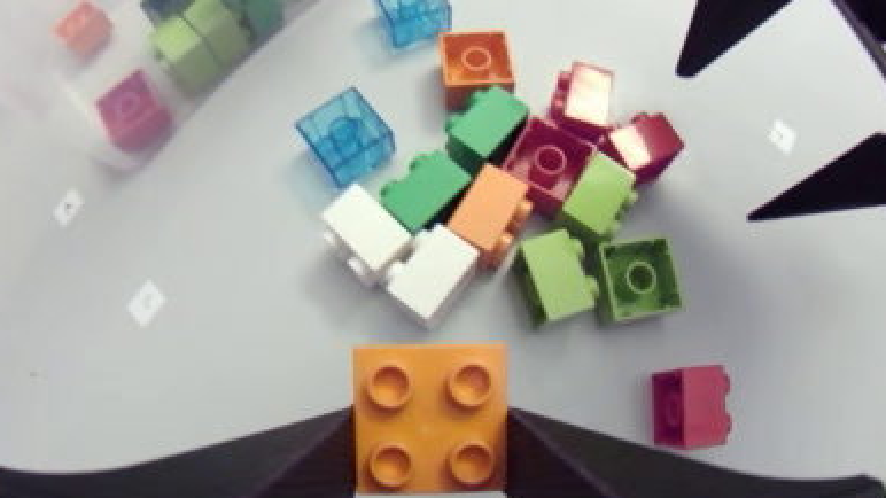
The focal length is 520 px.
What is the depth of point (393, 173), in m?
0.231
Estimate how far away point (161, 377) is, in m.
0.212
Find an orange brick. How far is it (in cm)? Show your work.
Location: (432, 418)
Endpoints: (429, 345), (429, 492)
Size in the image = 492 - 345 = 147 px
True size ≈ 3.1 cm
Distance = focal length × true size / size in the image = 520 × 3.1 / 147 = 11.0 cm
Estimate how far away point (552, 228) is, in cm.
21.1
